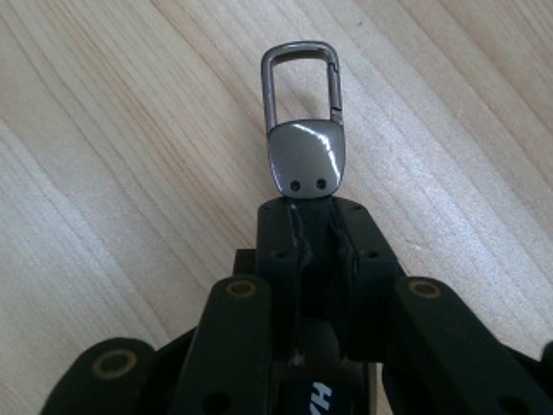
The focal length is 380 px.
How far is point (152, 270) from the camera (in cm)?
12.9
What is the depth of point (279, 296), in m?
0.07
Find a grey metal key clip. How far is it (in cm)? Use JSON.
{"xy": [305, 140], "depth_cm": 8.4}
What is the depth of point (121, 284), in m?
0.13
